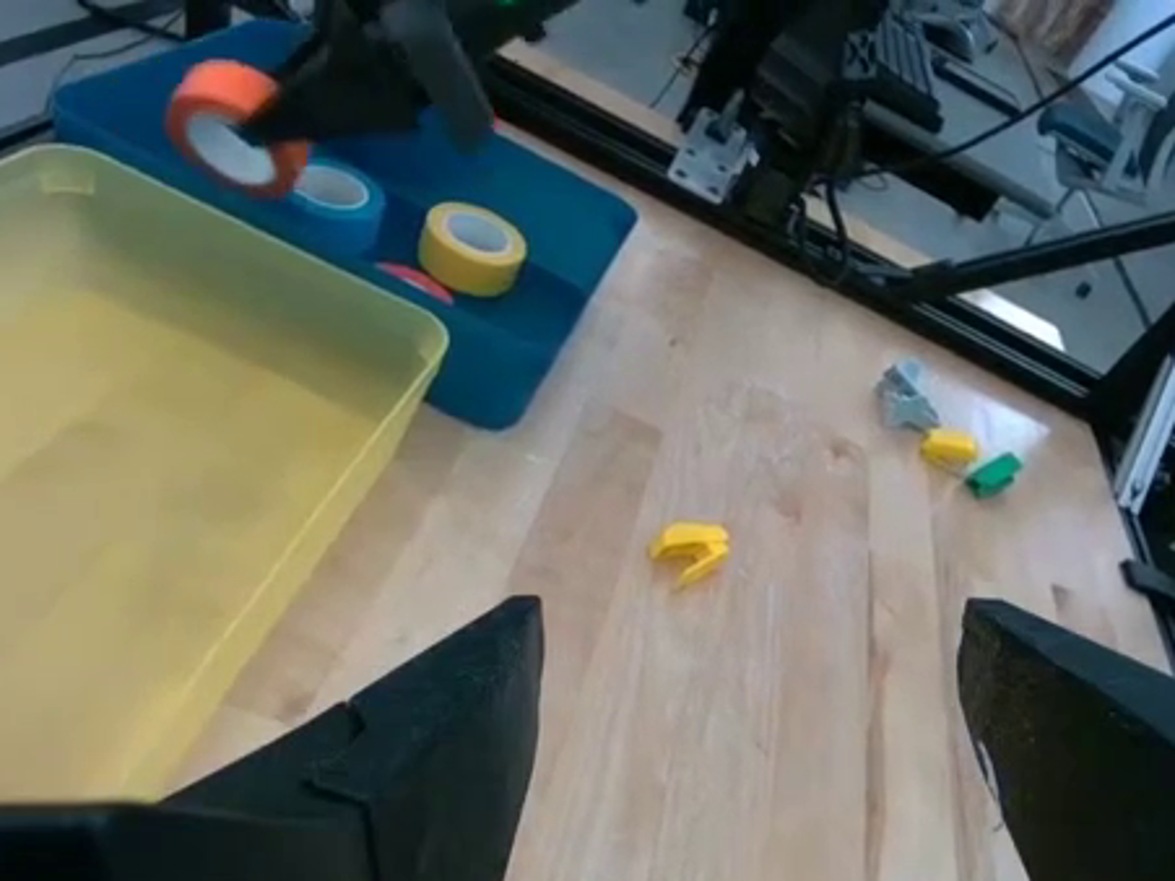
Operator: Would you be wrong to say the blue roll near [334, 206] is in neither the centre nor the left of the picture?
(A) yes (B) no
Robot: A
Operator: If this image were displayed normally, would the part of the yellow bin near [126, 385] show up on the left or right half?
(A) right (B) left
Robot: B
